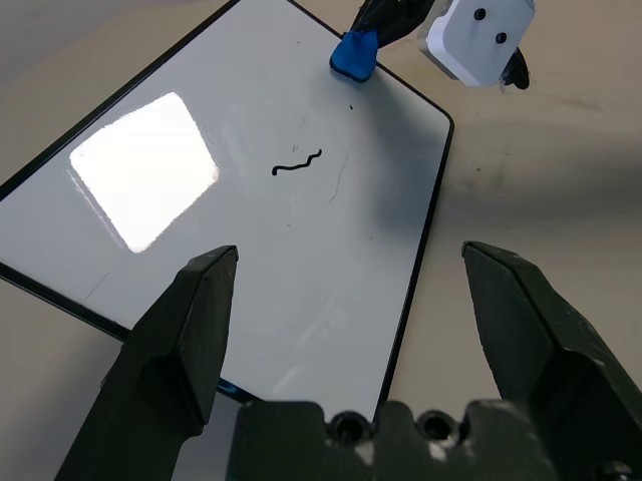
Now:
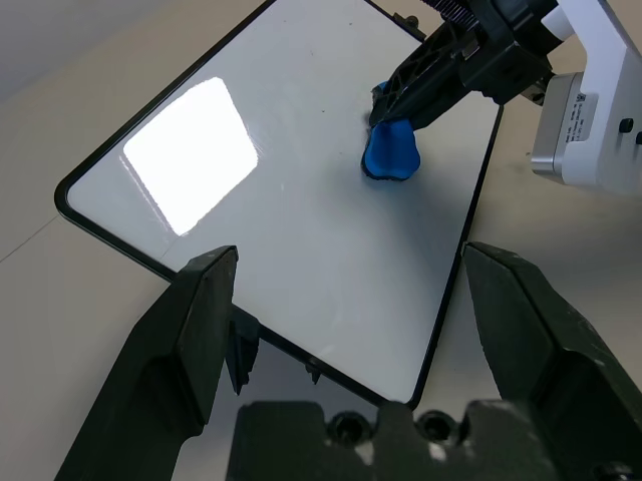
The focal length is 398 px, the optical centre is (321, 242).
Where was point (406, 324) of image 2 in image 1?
[366, 336]
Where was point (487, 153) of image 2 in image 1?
[440, 170]
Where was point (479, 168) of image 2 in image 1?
[434, 184]
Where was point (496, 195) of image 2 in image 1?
[450, 210]
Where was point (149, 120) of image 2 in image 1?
[103, 136]
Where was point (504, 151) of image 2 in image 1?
[456, 168]
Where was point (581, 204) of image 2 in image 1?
[527, 217]
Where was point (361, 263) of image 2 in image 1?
[320, 277]
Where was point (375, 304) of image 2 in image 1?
[335, 317]
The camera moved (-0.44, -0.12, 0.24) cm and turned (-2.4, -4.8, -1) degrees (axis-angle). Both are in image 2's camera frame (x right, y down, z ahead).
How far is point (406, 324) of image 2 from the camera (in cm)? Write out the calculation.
In image 1: (366, 336)
Lens distortion: small
Corrected for the turn = (366, 336) rotated by (2.4, 4.8, 1) degrees = (398, 321)
Shift in x = 398 - 406 = -8 px, too small to triangulate
Depth ≈ 22.6 cm
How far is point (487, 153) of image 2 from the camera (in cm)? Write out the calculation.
In image 1: (440, 170)
Lens distortion: small
Corrected for the turn = (440, 170) rotated by (2.4, 4.8, 1) degrees = (480, 153)
Shift in x = 480 - 487 = -7 px, too small to triangulate
Depth ≈ 31.8 cm
